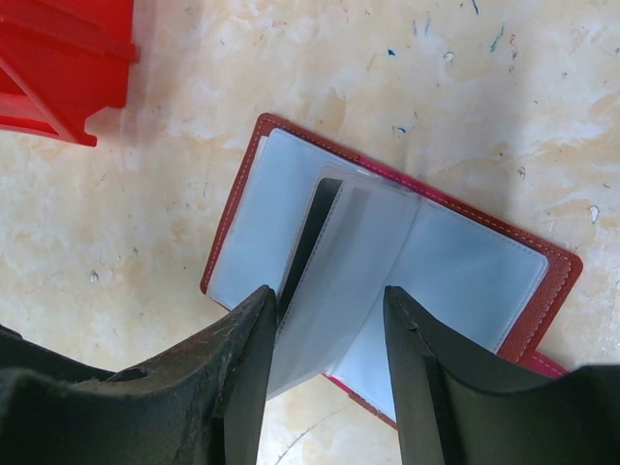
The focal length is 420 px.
Give the depth of point 222,425 relative to the camera. Answer in centimeters.
Roughly 7.8 cm

Tell me if point 15,70 is nearer to the camera than 45 cm. (Y/N)
Y

Work out which of point 451,163 and point 197,31 is closer to the camera.
Point 451,163

What's the additional depth of point 255,160 compared with point 31,358 in centimeters?
Roughly 9.4 cm

